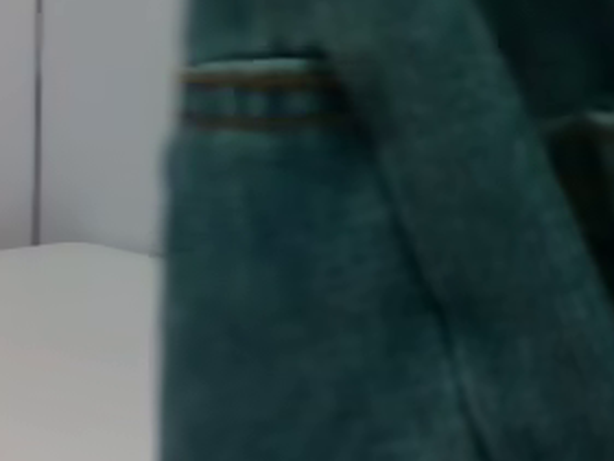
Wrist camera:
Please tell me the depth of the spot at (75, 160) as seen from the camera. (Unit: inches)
44.6 inches or so.
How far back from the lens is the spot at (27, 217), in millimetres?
1152 millimetres or so.
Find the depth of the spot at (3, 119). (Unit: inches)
The camera is 43.9 inches from the spot at (3, 119).
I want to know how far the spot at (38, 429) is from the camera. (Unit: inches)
Maybe 25.8 inches.
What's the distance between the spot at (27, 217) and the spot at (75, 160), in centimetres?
Close to 6.6 centimetres.
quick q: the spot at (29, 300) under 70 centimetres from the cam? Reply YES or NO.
NO
